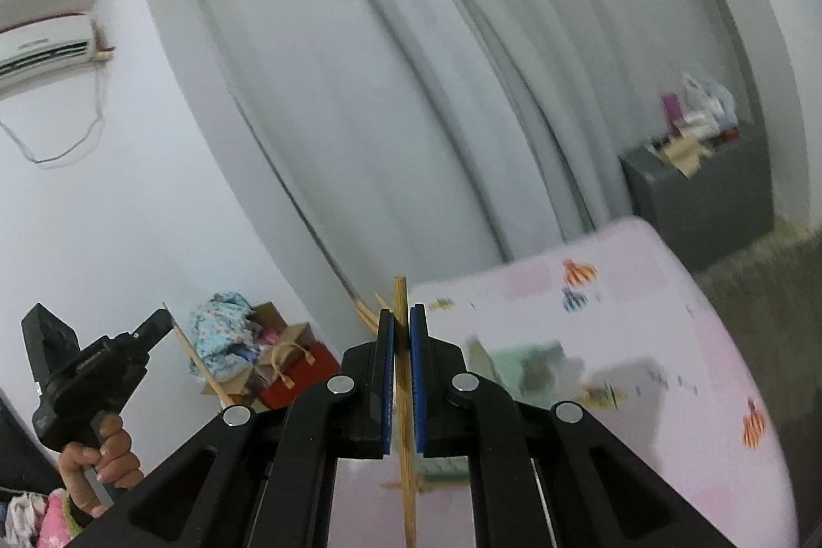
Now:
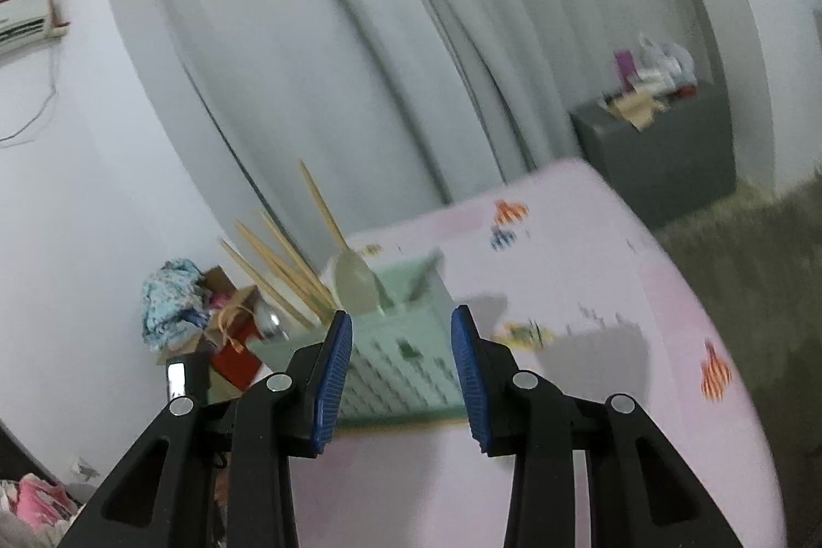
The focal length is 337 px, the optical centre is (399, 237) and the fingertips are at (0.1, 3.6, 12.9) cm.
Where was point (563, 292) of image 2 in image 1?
[632, 355]
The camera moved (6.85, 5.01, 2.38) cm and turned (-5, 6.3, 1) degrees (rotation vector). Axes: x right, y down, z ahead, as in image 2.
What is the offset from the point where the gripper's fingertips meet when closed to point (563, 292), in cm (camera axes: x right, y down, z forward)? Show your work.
Same point in image 1: (632, 355)
Lens distortion: too large to triangulate
Estimated depth ≈ 32.8 cm
Right of the camera ≈ 17.7 cm
Down from the camera ≈ 5.9 cm
Offset = (right, down, depth) - fingertips = (17.7, 5.9, 32.8) - (0.1, 3.6, 12.9) = (17.6, 2.3, 19.9) cm
Would closing now pinch that exact spot? no
